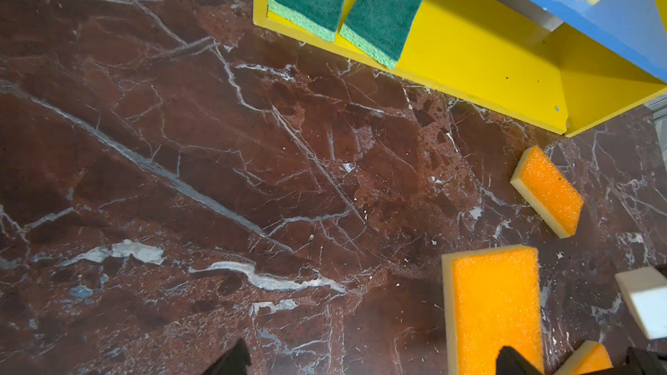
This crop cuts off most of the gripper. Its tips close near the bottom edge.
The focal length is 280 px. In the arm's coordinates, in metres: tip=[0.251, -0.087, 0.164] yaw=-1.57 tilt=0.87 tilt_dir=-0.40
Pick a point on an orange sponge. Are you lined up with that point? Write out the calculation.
Orange sponge: pixel (490, 280)
Where the gripper would land, going straight down: (288, 329)
Gap right in the picture ≈ 0.123 m
Gap up in the picture ≈ 0.033 m
Picture right, in the arm's axes = (cos(yaw), sin(yaw)) = (cos(-1.57), sin(-1.57)) = (0.001, -1.000)
Picture up, in the arm's axes = (-sin(yaw), cos(yaw)) = (1.000, 0.001)
Move = gap right × picture right + gap up × picture up = 0.123 × (0.001, -1.000) + 0.033 × (1.000, 0.001) = (0.033, -0.123) m
Target = tip + move = (0.251, -0.087) + (0.033, -0.123) = (0.284, -0.210) m
Length of the move = √(0.033² + (-0.123)²) = 0.127 m
Lined up (within 0.02 m)? 0.127 ≥ 0.02, so no
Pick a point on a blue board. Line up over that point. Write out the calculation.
Blue board: pixel (624, 24)
Where the gripper would land, going straight down: (288, 329)
Gap right in the picture ≈ 0.316 m
Gap up in the picture ≈ 0.297 m
Picture right, in the arm's axes = (cos(yaw), sin(yaw)) = (cos(-1.57), sin(-1.57)) = (0.001, -1.000)
Picture up, in the arm's axes = (-sin(yaw), cos(yaw)) = (1.000, 0.001)
Move = gap right × picture right + gap up × picture up = 0.316 × (0.001, -1.000) + 0.297 × (1.000, 0.001) = (0.297, -0.316) m
Target = tip + move = (0.251, -0.087) + (0.297, -0.316) = (0.548, -0.403) m
Length of the move = √(0.297² + (-0.316)²) = 0.434 m
Lined up before the move (within 0.02 m)? 0.434 ≥ 0.02, so no
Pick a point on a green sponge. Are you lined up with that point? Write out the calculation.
Green sponge: pixel (378, 21)
Where the gripper would land, going straight down: (288, 329)
Gap right in the picture ≈ 0.065 m
Gap up in the picture ≈ 0.301 m
Picture right, in the arm's axes = (cos(yaw), sin(yaw)) = (cos(-1.57), sin(-1.57)) = (0.001, -1.000)
Picture up, in the arm's axes = (-sin(yaw), cos(yaw)) = (1.000, 0.001)
Move = gap right × picture right + gap up × picture up = 0.065 × (0.001, -1.000) + 0.301 × (1.000, 0.001) = (0.301, -0.065) m
Target = tip + move = (0.251, -0.087) + (0.301, -0.065) = (0.552, -0.152) m
Length of the move = √(0.301² + (-0.065)²) = 0.308 m
Lined up (within 0.02 m)? 0.308 ≥ 0.02, so no
